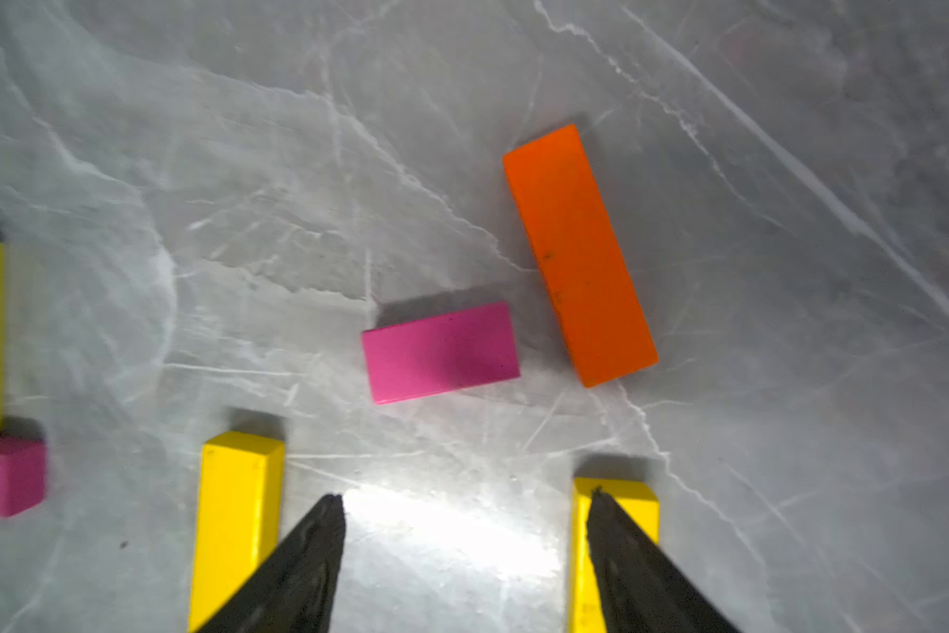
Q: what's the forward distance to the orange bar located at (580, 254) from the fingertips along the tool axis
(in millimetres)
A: Around 68 millimetres
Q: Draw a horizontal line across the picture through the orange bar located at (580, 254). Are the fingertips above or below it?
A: Below
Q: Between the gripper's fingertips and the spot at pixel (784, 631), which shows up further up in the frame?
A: The gripper's fingertips
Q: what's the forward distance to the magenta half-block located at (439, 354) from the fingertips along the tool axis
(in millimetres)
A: Around 57 millimetres
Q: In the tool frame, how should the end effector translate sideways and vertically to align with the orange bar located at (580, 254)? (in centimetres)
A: Right: 4.8 centimetres, up: 4.6 centimetres
